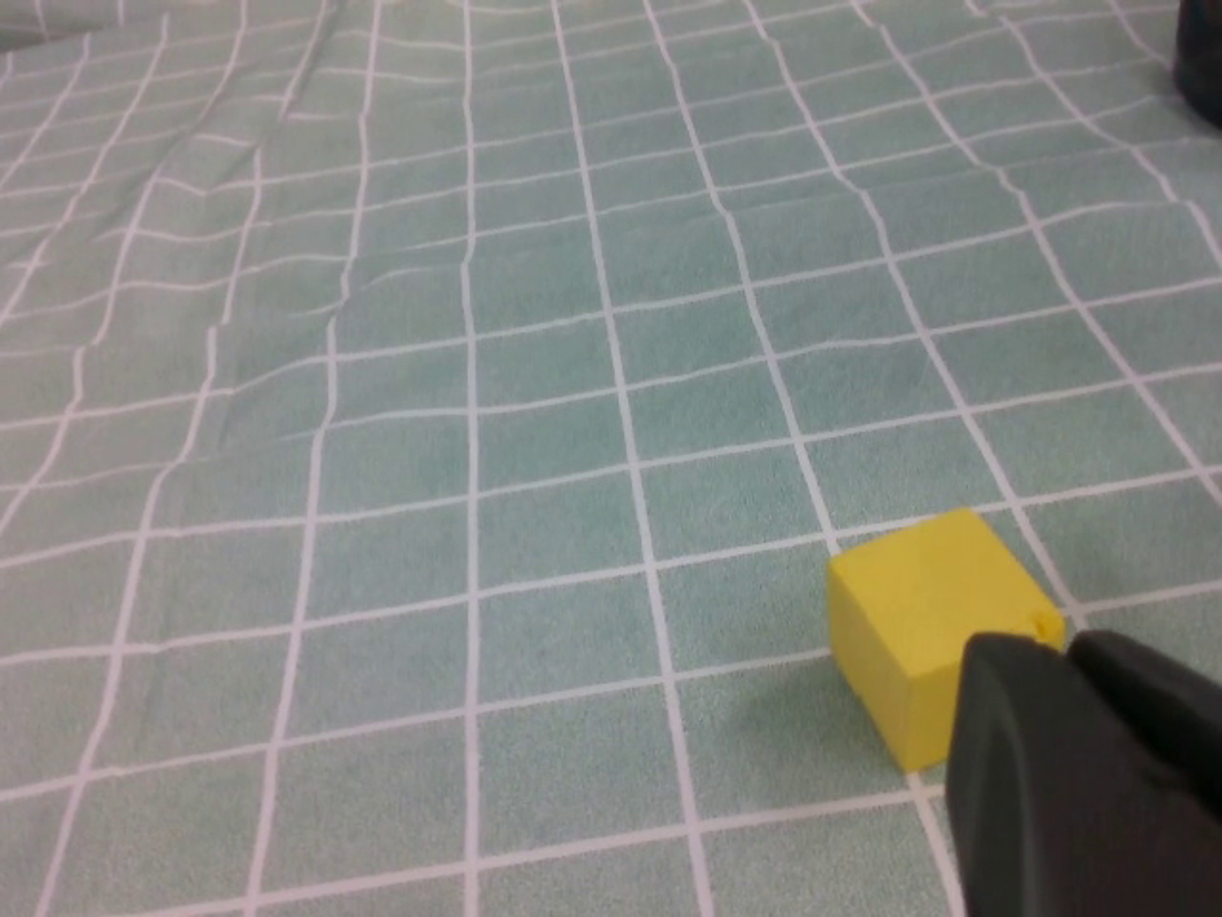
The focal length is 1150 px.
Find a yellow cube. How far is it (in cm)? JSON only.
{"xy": [930, 621], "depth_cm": 22.9}
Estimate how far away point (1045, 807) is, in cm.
7.7
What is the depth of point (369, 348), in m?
0.40
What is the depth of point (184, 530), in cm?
34.2
